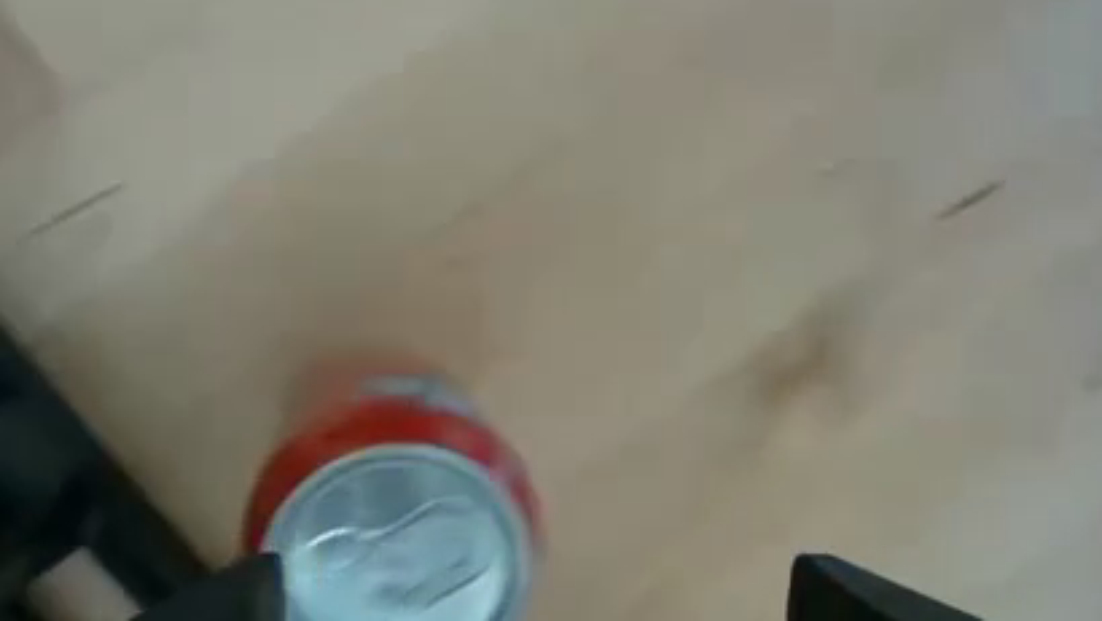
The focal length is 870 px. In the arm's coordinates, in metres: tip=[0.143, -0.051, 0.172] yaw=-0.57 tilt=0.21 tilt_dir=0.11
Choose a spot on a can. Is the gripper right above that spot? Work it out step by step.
Can: at (388, 512)
Going straight down, the gripper lands at: (447, 453)
Gap right in the picture: about -0.012 m
Gap up in the picture: about -0.013 m
Picture right, in the arm's axes = (cos(yaw), sin(yaw)) = (cos(-0.57), sin(-0.57)) = (0.842, -0.540)
Picture up, in the arm's axes = (-sin(yaw), cos(yaw)) = (0.540, 0.842)
Move = gap right * picture right + gap up * picture up = -0.012 * (0.842, -0.540) + (-0.013) * (0.540, 0.842) = (-0.017, -0.004) m
New position = tip + move = (0.143, -0.051) + (-0.017, -0.004) = (0.126, -0.055) m
Distance to move = sqrt((-0.017)^2 + (-0.004)^2) = 0.017 m
Lined up (within 0.02 m)? 0.017 < 0.02, so yes
